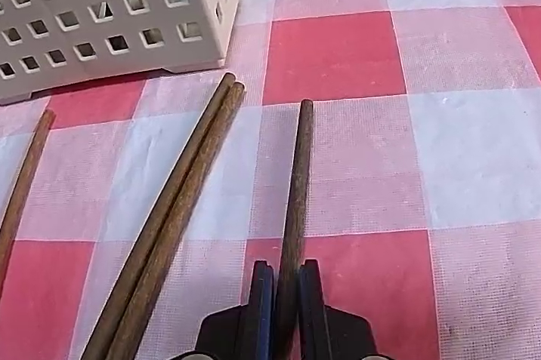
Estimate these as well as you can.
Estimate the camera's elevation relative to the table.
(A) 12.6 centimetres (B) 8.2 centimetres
(A) 12.6 centimetres

